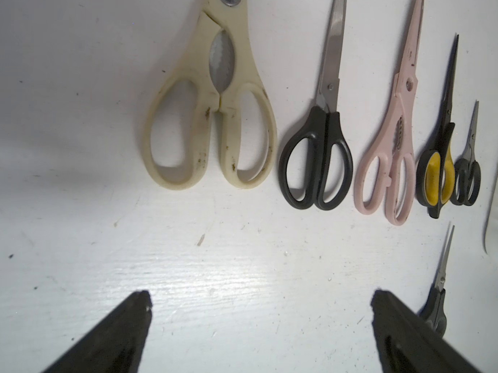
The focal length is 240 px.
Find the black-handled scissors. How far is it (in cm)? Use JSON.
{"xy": [468, 170], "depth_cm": 28.9}
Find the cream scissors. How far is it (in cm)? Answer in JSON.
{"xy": [223, 8], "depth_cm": 14.1}
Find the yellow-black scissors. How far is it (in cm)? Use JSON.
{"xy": [434, 170], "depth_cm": 25.2}
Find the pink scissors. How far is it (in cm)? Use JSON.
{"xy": [390, 148], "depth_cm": 22.3}
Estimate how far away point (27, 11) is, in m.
0.114
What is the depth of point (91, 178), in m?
0.132
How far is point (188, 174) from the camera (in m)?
0.147
